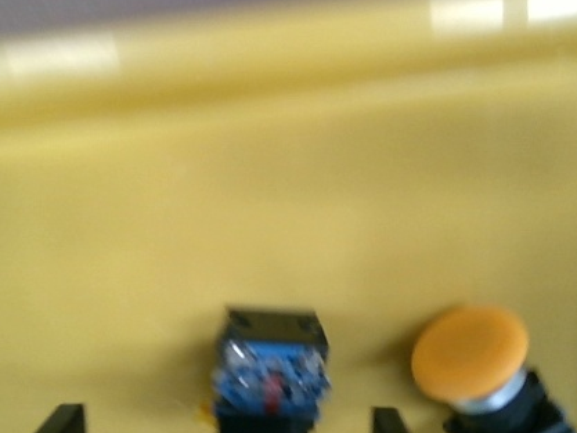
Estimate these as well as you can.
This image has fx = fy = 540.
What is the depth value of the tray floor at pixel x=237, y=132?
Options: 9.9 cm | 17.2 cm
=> 17.2 cm
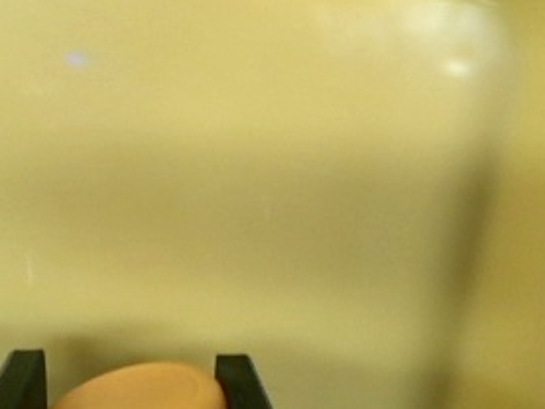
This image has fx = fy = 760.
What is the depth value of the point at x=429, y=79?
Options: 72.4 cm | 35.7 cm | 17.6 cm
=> 17.6 cm
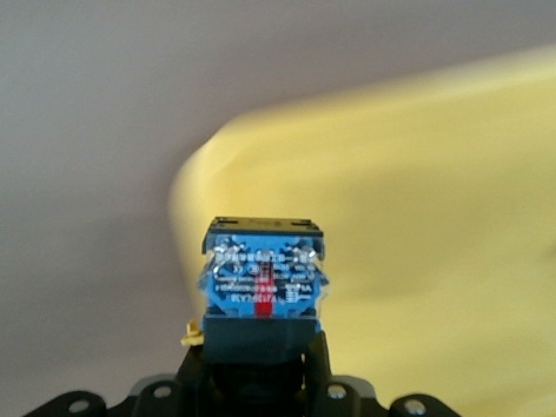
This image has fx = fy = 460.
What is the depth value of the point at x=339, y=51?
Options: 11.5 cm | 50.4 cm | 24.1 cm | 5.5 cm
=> 24.1 cm
